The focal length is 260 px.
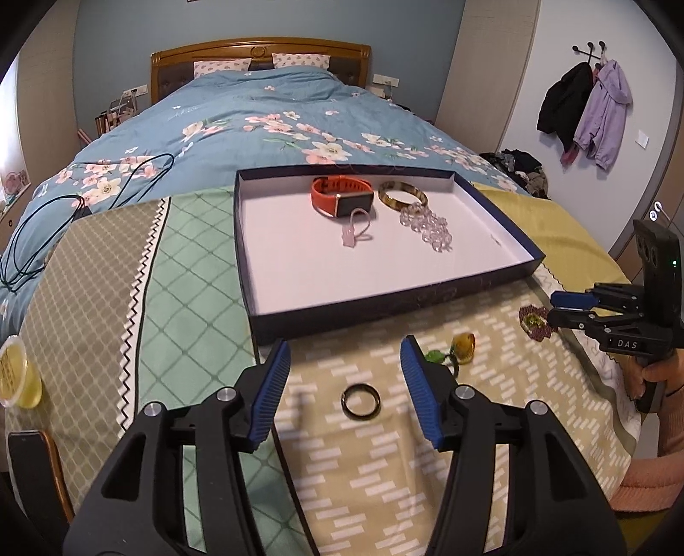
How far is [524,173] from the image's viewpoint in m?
1.329

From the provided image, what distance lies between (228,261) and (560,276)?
0.392 meters

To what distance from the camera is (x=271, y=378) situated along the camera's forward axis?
89mm

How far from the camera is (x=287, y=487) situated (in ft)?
0.321

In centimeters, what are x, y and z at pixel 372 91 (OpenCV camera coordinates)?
(24.9, -167.3, 195.9)

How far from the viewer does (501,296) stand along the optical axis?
22.2cm

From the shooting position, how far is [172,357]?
13.3cm

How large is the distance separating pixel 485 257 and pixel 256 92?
131.1 cm

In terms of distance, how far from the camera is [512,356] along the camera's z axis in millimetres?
175

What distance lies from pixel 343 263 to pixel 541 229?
0.372 m

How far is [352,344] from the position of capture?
0.166 meters

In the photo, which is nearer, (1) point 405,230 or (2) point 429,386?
(2) point 429,386

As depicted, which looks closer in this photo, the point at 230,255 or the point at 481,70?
the point at 230,255

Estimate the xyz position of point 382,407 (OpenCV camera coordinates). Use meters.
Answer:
(0.022, 0.077, 0.139)

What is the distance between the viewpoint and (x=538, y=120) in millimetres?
1170

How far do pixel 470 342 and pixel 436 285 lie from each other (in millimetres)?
48

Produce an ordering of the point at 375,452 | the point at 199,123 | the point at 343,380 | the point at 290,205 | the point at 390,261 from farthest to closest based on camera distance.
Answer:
1. the point at 199,123
2. the point at 290,205
3. the point at 390,261
4. the point at 343,380
5. the point at 375,452

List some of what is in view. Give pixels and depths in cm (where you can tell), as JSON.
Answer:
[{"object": "dark ring", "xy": [361, 401]}, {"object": "tray", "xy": [385, 308], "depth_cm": 17.1}]
